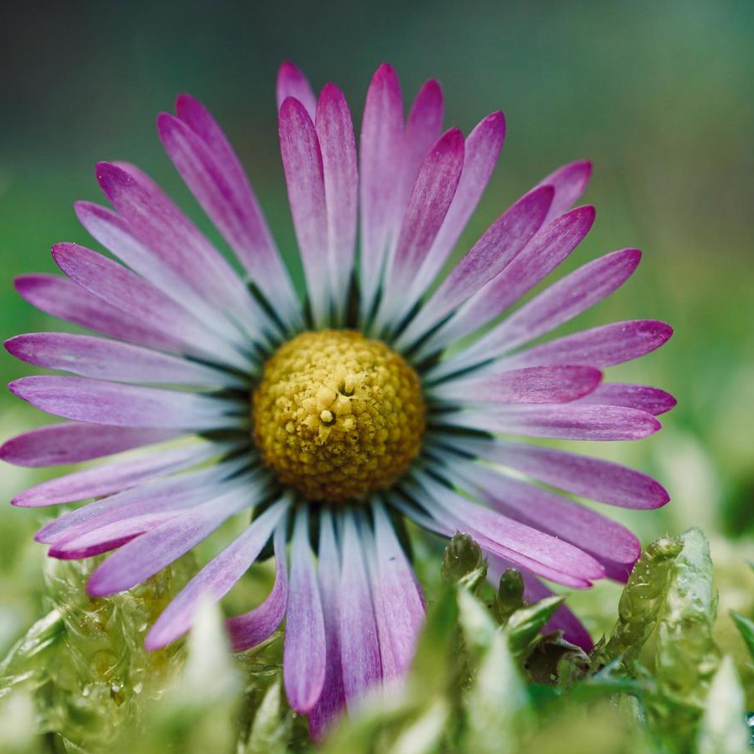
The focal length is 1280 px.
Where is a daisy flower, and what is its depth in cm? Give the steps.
Position in the image: (335, 382)
Endpoints: (13, 382), (672, 401)
Size in pixels = sqrt((672 - 13)^2 + (401 - 382)^2) = 659 px
Physical size ≈ 2.2 cm
Depth = focal length * physical size / size in pixels = 1280 * 2.2 / 659 = 4.3 cm
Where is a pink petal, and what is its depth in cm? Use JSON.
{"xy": [380, 177], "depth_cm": 4.4}
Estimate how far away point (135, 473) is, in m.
0.041
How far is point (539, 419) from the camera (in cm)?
4.2
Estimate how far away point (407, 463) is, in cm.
4.4
